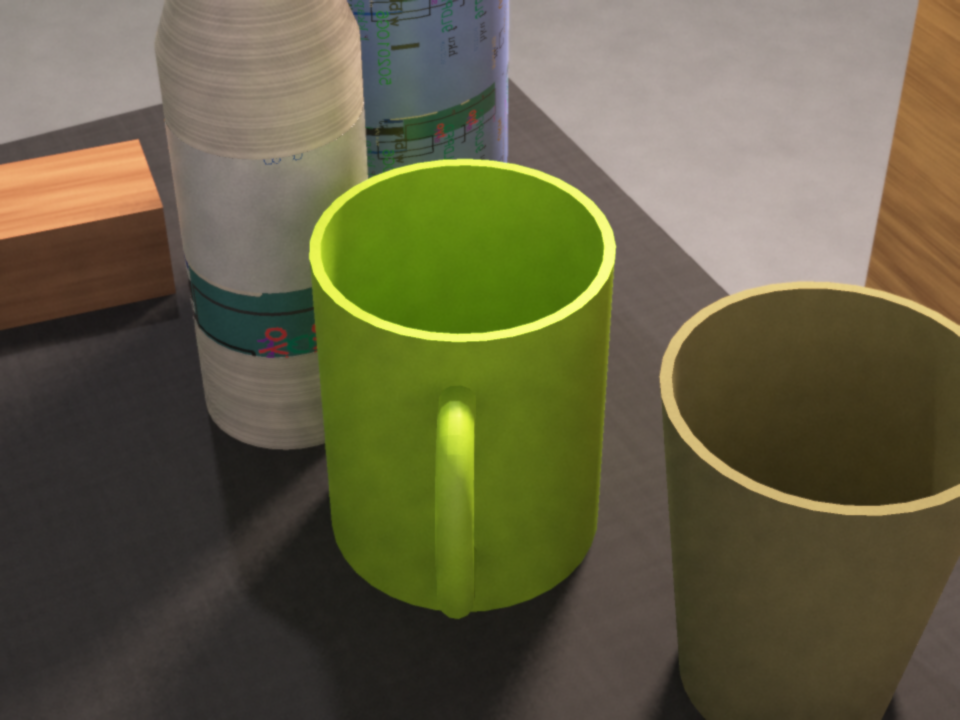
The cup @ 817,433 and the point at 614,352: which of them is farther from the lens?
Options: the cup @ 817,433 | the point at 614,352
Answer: the point at 614,352
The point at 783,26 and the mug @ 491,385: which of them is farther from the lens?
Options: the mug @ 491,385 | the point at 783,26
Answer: the point at 783,26
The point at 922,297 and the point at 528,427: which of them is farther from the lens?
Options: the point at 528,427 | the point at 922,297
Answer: the point at 922,297
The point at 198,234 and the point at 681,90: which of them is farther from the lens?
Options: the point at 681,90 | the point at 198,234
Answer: the point at 681,90
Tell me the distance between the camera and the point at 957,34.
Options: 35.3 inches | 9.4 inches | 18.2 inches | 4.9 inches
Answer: 35.3 inches
